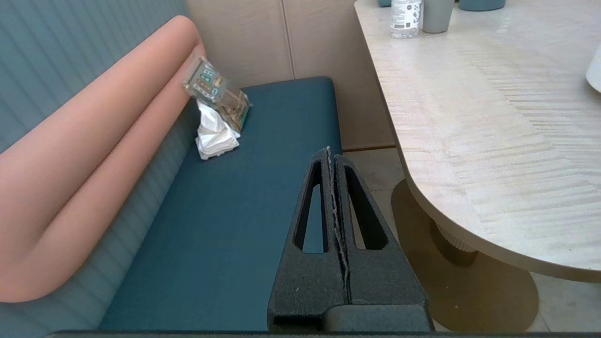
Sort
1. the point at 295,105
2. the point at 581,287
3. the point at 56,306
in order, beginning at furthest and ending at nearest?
the point at 295,105 > the point at 581,287 > the point at 56,306

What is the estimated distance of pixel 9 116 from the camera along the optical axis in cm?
51.0

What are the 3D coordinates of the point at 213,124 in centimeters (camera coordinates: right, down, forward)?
(-30.8, -16.4, 106.9)

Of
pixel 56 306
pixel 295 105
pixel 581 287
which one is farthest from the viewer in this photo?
pixel 295 105

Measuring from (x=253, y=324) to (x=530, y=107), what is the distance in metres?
0.614

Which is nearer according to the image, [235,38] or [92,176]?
[92,176]

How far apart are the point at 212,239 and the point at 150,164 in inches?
12.43

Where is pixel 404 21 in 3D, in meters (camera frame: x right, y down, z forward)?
(0.260, -0.376, 0.768)

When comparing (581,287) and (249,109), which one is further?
(249,109)

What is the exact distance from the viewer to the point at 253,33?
138.9 centimetres

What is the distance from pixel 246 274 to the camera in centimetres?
68.5

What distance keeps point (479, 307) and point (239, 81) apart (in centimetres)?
137.6

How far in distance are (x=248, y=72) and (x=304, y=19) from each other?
37.7 centimetres

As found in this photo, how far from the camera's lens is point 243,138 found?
1132 mm

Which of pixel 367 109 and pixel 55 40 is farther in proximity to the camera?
pixel 367 109

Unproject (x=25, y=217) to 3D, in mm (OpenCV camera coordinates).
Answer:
(-447, 76, 489)

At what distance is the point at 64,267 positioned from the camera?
1.784ft

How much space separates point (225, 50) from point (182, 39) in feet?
1.247

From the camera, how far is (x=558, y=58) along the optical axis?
1.943 ft

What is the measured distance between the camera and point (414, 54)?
2.307 ft

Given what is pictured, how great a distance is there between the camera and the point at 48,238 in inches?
20.63

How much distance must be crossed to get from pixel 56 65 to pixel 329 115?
2.748ft

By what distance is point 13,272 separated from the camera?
0.472 metres
